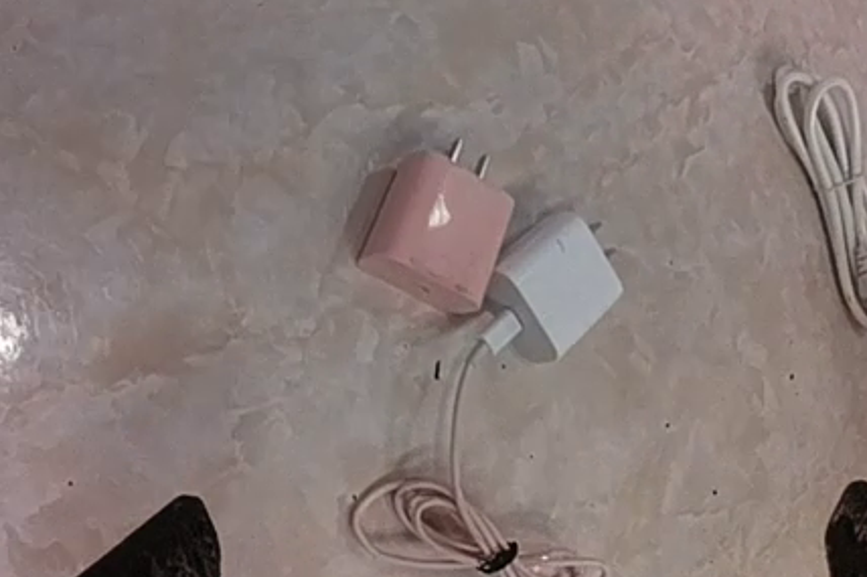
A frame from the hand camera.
Prompt: Please estimate the fingertips' distance from the pink charger. Use inches.
Response: 5.8 inches

